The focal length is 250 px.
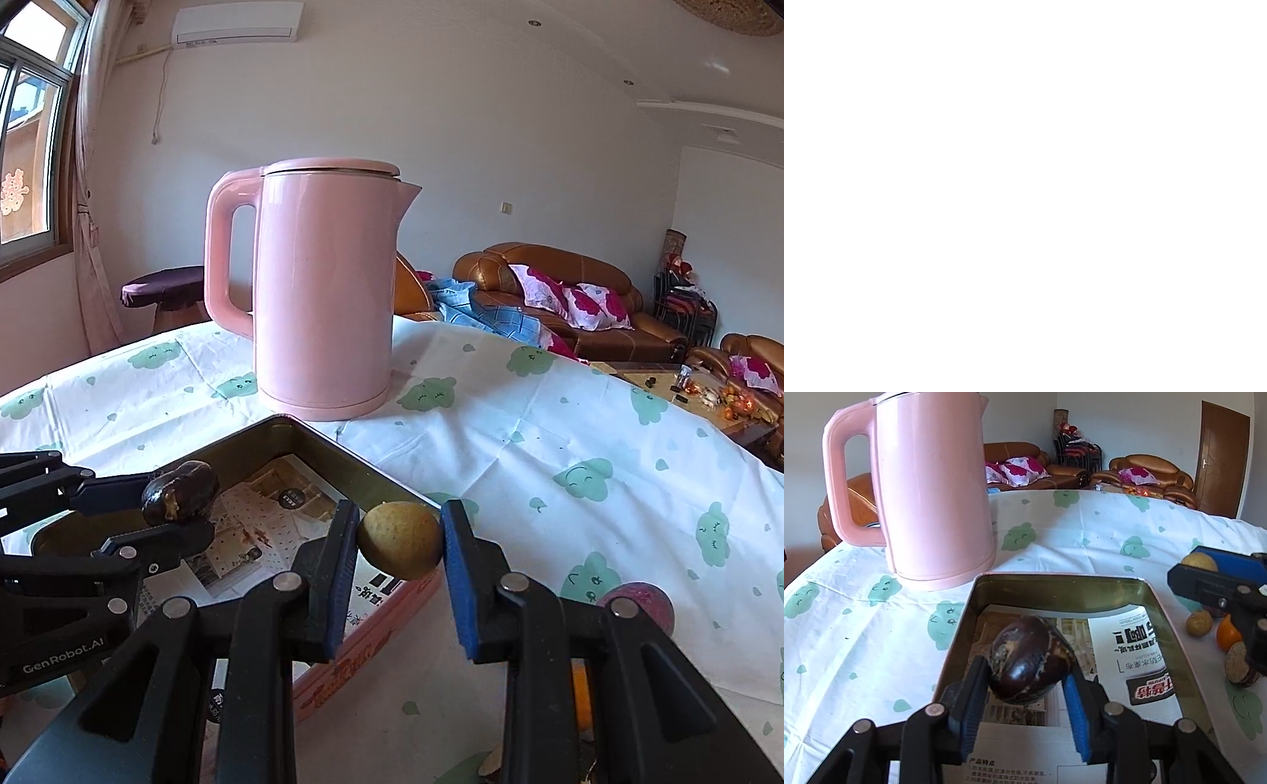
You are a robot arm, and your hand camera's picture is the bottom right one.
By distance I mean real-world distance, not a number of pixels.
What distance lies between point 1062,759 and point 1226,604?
123mm

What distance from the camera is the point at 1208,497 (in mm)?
3095

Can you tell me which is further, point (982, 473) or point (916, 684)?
point (982, 473)

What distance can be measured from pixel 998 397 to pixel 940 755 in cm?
369.4

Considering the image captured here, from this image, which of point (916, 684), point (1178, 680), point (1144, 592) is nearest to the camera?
point (1178, 680)

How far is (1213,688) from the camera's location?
5.90 inches

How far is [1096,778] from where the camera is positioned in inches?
4.27

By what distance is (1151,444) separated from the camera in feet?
10.505

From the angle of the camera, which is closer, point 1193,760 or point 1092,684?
point 1193,760

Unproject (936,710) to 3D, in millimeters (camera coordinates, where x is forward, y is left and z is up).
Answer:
(74, 30, -41)

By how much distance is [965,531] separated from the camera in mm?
261

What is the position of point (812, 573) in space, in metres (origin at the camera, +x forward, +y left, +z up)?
(0.254, 0.300, 0.025)

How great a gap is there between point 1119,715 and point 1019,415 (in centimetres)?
399.0

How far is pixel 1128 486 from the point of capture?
9.254ft

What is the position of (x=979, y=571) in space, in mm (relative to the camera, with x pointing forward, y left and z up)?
(289, 55, 20)

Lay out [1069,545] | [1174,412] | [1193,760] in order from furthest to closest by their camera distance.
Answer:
1. [1174,412]
2. [1069,545]
3. [1193,760]

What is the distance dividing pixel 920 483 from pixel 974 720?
0.220 metres

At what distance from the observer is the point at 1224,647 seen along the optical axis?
179mm

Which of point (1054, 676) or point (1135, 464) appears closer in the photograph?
point (1054, 676)

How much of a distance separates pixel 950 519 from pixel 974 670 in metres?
0.189

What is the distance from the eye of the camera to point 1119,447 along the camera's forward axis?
3514mm

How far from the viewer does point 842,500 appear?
0.648 feet

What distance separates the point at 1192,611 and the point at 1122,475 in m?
3.418
